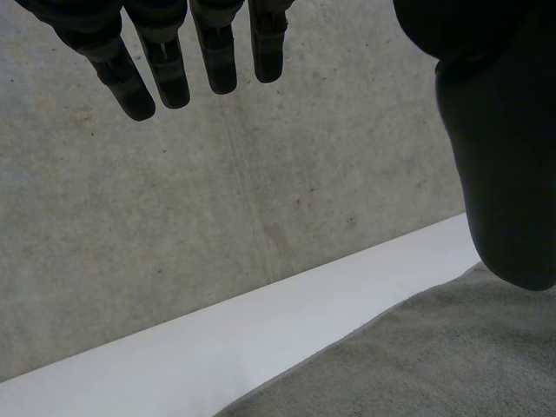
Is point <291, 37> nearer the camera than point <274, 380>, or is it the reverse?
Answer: point <274, 380>
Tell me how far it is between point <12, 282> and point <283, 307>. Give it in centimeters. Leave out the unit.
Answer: 46.9
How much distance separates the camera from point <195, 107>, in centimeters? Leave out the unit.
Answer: 64.9
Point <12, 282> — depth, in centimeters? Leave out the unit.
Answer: 58.1
